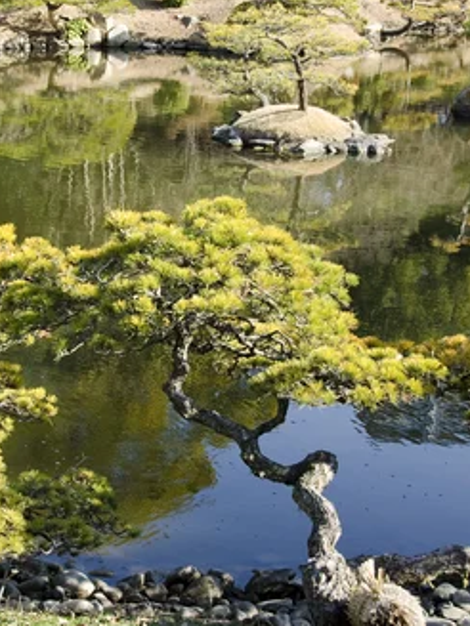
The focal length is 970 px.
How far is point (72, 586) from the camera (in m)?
7.020
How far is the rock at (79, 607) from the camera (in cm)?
651.6
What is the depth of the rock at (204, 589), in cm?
702.7
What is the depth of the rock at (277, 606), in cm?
685.7
